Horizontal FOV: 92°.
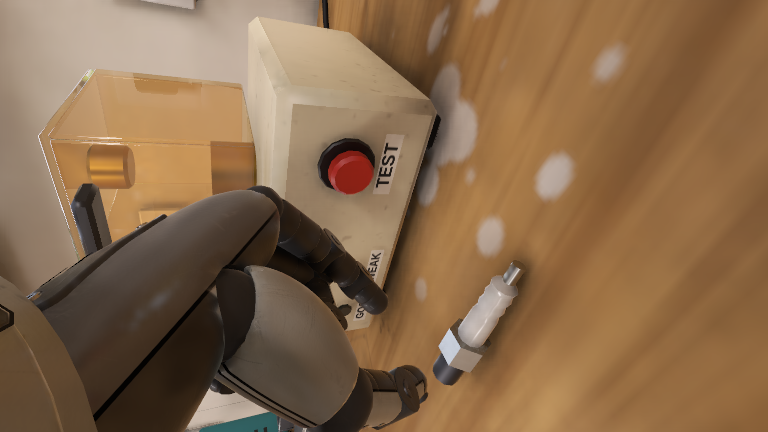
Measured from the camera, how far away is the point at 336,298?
24.8cm

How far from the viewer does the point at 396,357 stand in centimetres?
27.0

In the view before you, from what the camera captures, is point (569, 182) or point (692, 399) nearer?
point (692, 399)

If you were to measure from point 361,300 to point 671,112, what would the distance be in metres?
0.12

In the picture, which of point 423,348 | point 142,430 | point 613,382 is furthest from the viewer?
point 423,348

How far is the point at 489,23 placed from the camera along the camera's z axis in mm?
168

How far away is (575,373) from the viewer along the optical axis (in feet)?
0.44

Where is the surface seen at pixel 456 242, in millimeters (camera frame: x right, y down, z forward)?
(39, 14, 197)

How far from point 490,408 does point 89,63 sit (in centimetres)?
49.1

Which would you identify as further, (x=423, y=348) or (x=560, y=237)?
(x=423, y=348)

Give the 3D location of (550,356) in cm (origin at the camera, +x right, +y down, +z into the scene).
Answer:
(6.4, 5.4, 14.3)

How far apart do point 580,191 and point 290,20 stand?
1.364 ft

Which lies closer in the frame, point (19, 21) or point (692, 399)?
point (692, 399)

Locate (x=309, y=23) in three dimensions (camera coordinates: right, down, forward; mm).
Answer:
(-89, -230, 442)

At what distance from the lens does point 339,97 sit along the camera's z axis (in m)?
0.17

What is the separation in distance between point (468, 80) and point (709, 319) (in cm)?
13.5

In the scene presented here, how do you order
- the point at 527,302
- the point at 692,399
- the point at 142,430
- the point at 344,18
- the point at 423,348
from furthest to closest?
1. the point at 344,18
2. the point at 423,348
3. the point at 527,302
4. the point at 692,399
5. the point at 142,430

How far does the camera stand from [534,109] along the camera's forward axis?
14.6cm

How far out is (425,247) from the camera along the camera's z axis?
8.93 inches

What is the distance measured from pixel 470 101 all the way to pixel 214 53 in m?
0.36

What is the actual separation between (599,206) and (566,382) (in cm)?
6.6

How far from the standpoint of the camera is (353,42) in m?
0.27

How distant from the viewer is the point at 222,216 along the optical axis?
0.283 ft
